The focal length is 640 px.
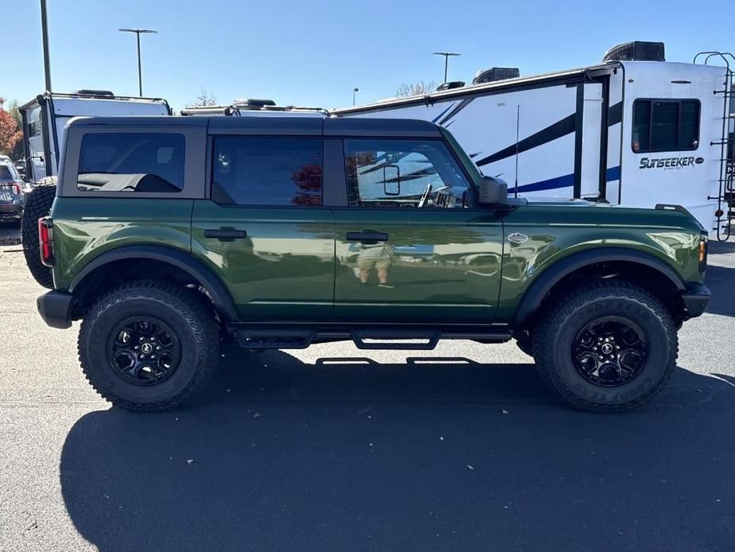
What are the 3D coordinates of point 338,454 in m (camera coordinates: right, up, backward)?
(-0.17, -1.08, -3.86)

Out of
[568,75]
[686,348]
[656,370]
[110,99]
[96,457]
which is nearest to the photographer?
[96,457]

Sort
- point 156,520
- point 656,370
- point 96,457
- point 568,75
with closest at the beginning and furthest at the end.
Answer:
point 156,520, point 96,457, point 656,370, point 568,75

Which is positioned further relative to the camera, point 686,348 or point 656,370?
point 686,348

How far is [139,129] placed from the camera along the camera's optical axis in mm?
4480

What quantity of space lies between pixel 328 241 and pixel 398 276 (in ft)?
1.76

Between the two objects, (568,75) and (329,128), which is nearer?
(329,128)

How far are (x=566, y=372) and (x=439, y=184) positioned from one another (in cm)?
159

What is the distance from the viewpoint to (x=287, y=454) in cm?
385

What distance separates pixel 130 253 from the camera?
14.2 ft

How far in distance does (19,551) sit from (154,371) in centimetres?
171

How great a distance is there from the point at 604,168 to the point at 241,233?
668 centimetres

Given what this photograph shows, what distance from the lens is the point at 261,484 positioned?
11.4 ft

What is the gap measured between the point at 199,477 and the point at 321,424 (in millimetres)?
982

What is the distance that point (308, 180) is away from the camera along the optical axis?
4.46 metres

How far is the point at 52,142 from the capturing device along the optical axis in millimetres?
14453

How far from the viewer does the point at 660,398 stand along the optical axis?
4797 mm

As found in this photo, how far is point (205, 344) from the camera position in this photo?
4449mm

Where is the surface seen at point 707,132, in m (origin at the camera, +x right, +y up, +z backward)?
(5.10, 2.15, -9.60)

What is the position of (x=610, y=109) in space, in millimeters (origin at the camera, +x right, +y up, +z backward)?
(3453, 2364, -9086)

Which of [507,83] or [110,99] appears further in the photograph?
[110,99]

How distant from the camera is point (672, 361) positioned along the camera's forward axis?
4.47 meters

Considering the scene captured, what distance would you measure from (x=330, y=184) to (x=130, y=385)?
196cm
